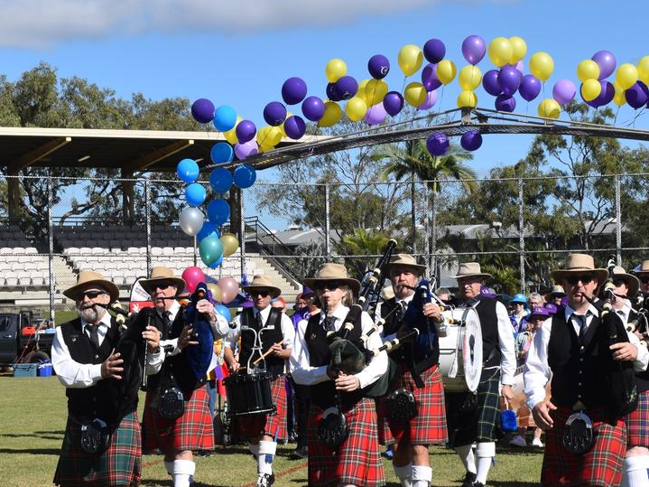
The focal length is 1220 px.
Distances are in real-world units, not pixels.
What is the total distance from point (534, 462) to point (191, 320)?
460cm

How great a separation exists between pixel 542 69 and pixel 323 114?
9.41 feet

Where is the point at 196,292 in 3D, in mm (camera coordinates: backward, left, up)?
(-8934, 921, -352)

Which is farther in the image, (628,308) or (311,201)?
(311,201)

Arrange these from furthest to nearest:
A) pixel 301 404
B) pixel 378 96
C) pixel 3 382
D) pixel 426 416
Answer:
pixel 3 382
pixel 378 96
pixel 301 404
pixel 426 416

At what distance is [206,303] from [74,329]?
1.49 meters

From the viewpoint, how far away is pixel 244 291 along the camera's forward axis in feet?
43.7

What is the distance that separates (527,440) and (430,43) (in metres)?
5.01

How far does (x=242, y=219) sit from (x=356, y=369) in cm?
1819

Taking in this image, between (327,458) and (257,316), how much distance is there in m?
4.70

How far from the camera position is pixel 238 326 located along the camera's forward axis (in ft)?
39.6

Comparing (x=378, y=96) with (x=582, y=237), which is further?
(x=582, y=237)

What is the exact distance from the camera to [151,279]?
30.5ft

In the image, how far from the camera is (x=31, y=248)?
36.7 metres

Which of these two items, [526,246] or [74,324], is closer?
[74,324]

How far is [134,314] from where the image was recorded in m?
7.87

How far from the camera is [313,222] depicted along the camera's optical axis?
37545 millimetres

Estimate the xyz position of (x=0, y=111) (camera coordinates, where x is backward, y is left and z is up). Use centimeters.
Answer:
(-5630, 1451, 592)

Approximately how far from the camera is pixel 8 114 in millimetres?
56048

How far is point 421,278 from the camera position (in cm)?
924

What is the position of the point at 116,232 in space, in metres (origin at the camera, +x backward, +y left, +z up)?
(-39.19, 6.51, 0.34)

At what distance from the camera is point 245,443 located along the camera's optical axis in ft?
44.8

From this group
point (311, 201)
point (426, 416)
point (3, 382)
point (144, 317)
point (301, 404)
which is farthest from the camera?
point (311, 201)
